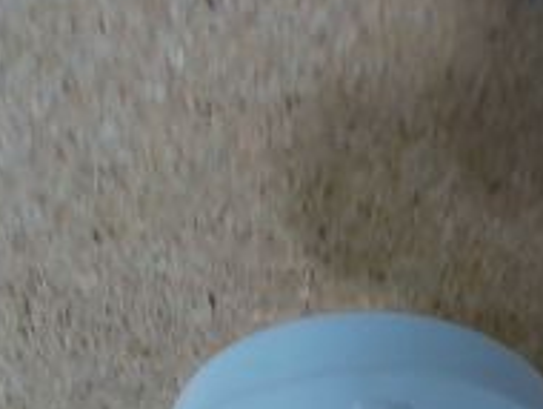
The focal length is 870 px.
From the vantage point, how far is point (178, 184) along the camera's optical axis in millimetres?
196

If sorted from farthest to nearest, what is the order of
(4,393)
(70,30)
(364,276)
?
(4,393) > (364,276) > (70,30)

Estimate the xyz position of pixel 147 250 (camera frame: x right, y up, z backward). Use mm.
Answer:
(-29, -11, -208)

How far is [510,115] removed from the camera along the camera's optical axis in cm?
18.3

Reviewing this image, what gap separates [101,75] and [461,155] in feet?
0.26

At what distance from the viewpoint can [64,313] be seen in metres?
0.22

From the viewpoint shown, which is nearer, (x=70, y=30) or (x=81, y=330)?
(x=70, y=30)

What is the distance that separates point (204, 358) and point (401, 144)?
0.268 ft

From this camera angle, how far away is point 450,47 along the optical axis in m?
0.17

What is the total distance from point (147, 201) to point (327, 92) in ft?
0.16

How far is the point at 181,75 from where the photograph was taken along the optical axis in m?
0.18

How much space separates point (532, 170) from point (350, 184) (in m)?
0.04

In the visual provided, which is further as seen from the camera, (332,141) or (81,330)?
(81,330)

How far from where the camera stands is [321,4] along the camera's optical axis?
0.555ft

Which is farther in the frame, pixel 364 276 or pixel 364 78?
pixel 364 276

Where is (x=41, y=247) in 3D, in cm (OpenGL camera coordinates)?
(-5.4, -1.0, -20.8)

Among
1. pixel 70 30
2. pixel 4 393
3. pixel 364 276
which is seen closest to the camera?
pixel 70 30

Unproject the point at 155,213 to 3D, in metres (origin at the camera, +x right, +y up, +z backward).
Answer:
(-0.026, -0.002, -0.201)

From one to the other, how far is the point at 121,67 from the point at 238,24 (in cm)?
2.6

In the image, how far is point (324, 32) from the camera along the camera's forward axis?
0.17 metres

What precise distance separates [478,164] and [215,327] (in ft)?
0.26

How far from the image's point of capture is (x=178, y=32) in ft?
0.57

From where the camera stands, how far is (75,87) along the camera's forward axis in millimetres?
182
